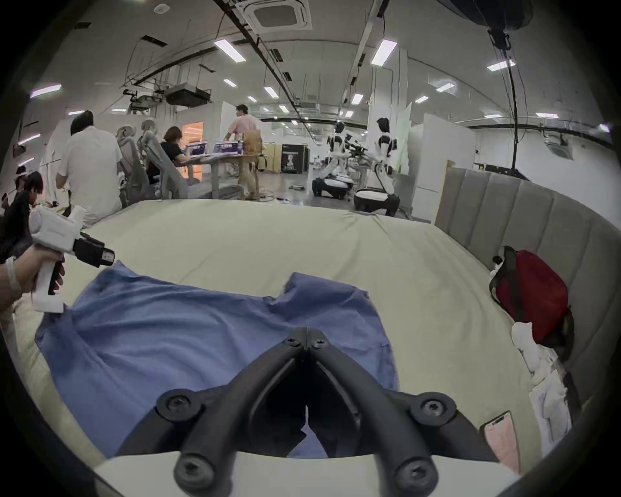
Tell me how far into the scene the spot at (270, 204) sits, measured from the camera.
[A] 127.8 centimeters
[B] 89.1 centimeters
[B] 89.1 centimeters

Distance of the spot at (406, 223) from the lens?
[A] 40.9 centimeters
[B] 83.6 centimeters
[B] 83.6 centimeters

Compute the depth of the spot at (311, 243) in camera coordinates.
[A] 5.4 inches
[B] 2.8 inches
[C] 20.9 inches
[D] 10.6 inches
[C] 20.9 inches

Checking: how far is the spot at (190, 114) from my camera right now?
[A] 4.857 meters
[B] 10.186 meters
[A] 4.857 meters

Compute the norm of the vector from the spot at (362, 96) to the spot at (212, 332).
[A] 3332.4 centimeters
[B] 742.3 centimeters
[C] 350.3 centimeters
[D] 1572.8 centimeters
[B] 742.3 centimeters

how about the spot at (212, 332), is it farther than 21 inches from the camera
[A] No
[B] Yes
[A] No

